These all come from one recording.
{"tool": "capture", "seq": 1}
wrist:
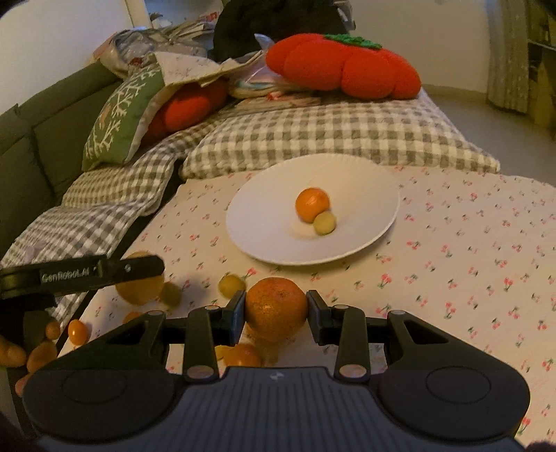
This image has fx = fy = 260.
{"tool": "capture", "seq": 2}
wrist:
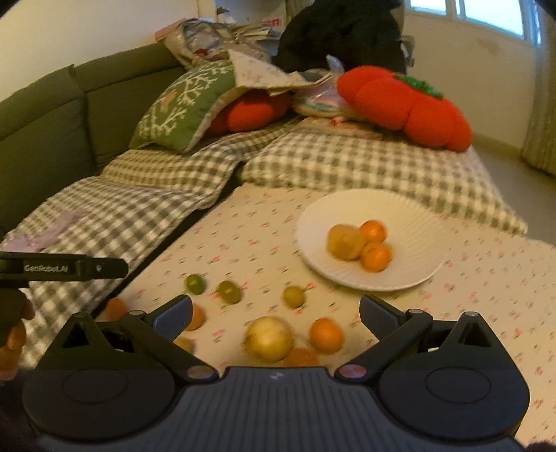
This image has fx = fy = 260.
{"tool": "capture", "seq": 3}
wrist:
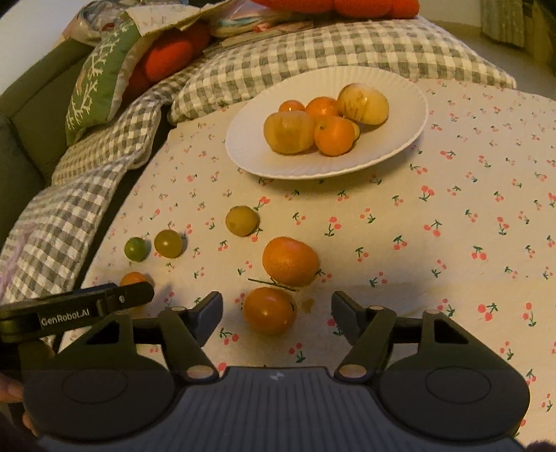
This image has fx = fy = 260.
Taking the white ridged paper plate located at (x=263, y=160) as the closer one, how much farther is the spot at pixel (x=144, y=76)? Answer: Around 24.0 cm.
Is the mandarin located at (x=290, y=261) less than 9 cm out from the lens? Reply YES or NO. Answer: NO.
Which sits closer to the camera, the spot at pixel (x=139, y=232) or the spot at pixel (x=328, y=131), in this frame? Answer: The spot at pixel (x=328, y=131).
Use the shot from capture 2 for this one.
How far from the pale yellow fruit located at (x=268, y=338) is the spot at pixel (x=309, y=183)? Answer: Around 33.4 cm.
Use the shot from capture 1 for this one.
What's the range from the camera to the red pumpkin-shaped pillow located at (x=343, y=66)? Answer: Around 40.9 cm.
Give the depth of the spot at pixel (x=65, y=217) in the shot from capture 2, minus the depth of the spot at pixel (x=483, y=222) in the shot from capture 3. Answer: 24.5 cm.
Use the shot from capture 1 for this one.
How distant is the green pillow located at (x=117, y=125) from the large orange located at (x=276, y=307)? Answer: Around 59.1 cm.
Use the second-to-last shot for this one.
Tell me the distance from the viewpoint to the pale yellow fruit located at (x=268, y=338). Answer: Around 24.2 cm.
